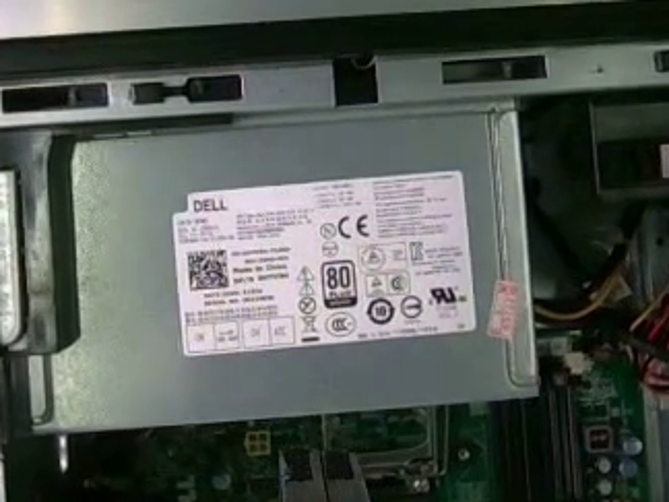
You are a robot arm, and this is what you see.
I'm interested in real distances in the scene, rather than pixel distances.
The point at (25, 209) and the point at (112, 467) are 14.6 centimetres apart.
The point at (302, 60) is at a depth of 20.4 centimetres.
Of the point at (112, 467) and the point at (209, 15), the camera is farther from the point at (209, 15).
